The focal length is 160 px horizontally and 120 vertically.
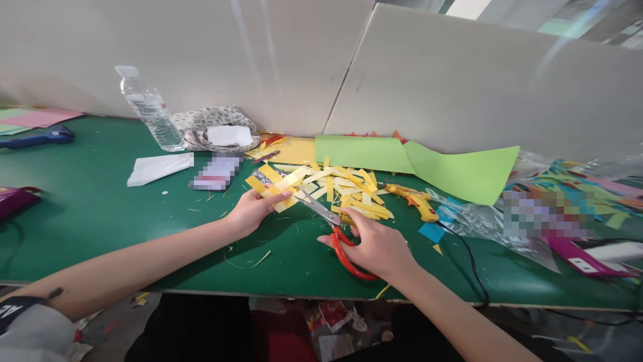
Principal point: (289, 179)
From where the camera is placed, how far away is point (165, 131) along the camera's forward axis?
0.40m

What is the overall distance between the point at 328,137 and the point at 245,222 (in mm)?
487

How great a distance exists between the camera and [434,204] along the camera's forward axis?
1.290 ft

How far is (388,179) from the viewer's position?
17.81 inches

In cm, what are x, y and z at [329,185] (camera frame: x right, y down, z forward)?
(9.8, 1.9, 38.7)

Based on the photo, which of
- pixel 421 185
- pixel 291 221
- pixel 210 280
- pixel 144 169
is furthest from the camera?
pixel 421 185

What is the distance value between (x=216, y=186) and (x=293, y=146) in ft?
1.00

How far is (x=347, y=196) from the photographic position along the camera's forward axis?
36.7cm

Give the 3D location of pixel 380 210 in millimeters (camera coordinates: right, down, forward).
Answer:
(198, 88, 342)

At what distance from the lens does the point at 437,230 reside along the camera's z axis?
33.1cm

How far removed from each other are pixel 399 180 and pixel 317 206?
348 mm

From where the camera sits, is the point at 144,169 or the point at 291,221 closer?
the point at 291,221

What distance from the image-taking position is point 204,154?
42.6 centimetres

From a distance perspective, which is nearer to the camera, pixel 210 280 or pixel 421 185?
pixel 210 280

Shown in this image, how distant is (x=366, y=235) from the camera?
22.1cm

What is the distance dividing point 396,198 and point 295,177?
0.29 meters

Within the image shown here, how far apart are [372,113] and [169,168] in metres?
0.63

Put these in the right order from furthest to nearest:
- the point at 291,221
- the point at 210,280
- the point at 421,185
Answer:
the point at 421,185 > the point at 291,221 > the point at 210,280

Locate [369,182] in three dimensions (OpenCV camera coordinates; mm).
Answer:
(206, 12, 406)

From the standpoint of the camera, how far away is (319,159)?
0.47 meters

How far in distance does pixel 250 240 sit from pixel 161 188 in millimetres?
245

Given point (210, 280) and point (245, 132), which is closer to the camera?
point (210, 280)

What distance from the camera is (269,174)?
0.914ft
